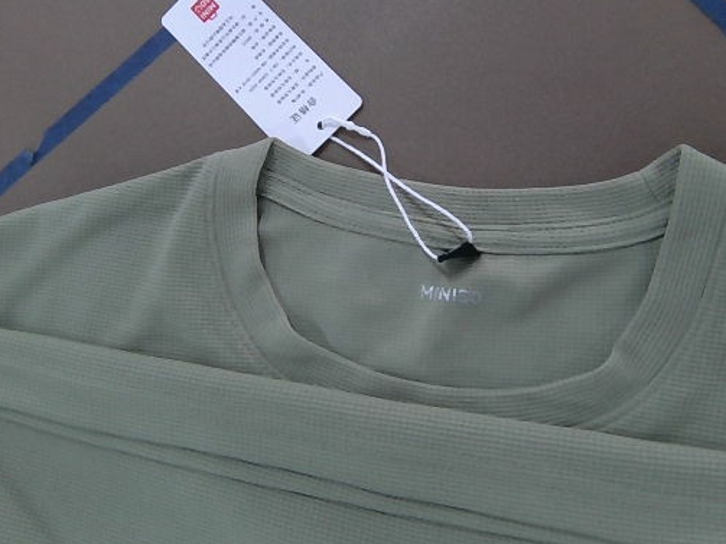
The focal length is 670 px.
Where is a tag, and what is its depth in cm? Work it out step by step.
Location: (240, 42)
Edge pixels: (228, 93), (290, 30)
Apparent size = √((290 − 228)² + (93 − 30)²) = 88 px
Physical size ≈ 3.9 cm
Distance = focal length × physical size ÷ apparent size = 670 × 3.9 ÷ 88 = 29.7 cm
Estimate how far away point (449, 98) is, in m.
0.279
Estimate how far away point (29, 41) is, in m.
0.320
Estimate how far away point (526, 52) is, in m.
0.274
